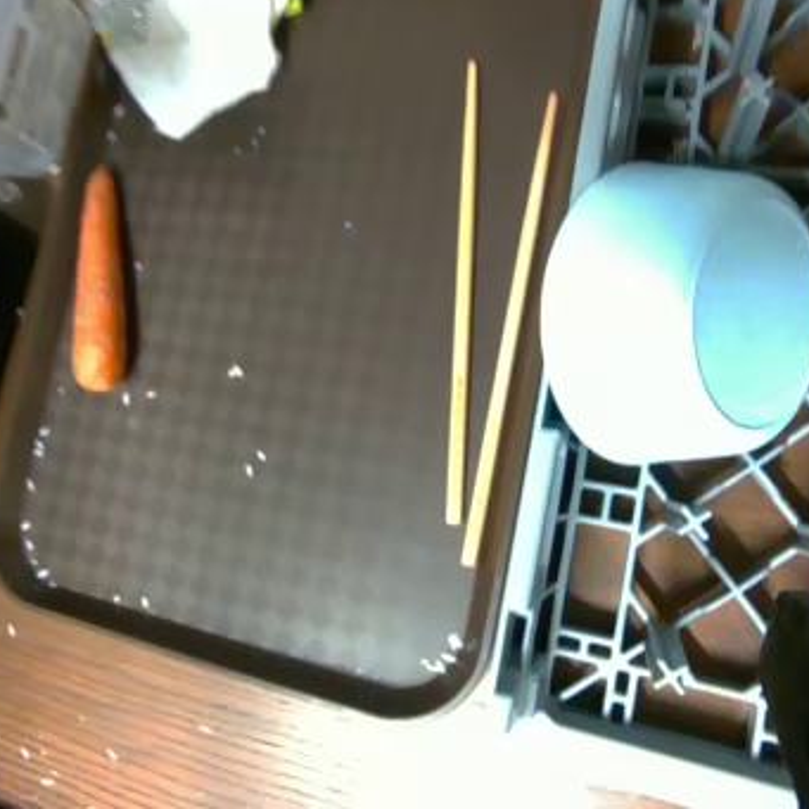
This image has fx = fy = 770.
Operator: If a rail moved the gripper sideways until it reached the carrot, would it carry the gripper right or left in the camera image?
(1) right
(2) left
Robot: 2
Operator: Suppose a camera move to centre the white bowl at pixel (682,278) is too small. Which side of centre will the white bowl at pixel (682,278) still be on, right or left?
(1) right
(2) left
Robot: 1
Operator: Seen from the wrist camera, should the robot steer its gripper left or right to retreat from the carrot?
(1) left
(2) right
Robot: 2
